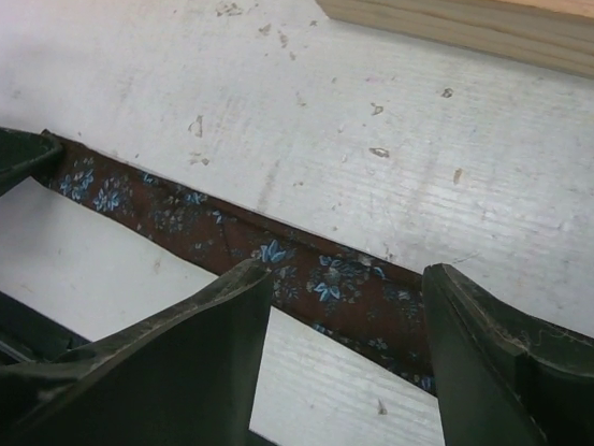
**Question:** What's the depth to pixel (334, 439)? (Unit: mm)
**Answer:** It's about 225 mm away.

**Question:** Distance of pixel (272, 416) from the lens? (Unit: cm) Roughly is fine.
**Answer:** About 24 cm.

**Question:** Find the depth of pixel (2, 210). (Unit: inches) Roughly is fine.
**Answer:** Pixel (2, 210) sits about 15 in away.

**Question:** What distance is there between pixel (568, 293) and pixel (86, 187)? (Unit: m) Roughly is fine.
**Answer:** Approximately 0.29 m.

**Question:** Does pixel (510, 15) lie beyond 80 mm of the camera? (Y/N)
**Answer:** Y.

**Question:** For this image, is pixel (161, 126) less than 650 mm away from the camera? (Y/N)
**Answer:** Y.

